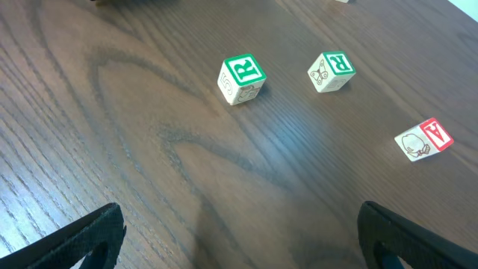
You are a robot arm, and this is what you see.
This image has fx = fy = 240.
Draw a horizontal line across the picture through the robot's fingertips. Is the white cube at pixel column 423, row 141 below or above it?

above

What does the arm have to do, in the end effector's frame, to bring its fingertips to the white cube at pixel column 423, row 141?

0.180 m right / 0.033 m down / 0.138 m forward

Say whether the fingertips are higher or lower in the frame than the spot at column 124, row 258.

higher

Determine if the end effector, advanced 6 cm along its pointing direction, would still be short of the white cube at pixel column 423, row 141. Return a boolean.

true

